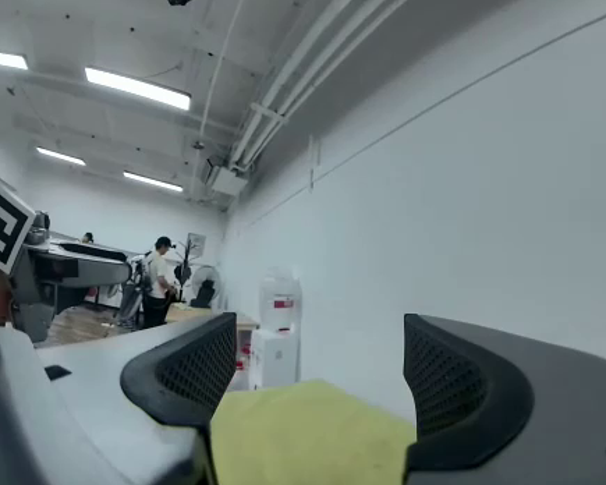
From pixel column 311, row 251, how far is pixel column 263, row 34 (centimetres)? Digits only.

231.4

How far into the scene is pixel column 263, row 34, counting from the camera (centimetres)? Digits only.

158.7

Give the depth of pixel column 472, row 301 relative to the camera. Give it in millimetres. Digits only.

639

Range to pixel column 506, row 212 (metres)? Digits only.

0.556

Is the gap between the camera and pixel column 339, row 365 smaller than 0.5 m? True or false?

false

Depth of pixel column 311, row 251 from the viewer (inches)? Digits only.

65.4

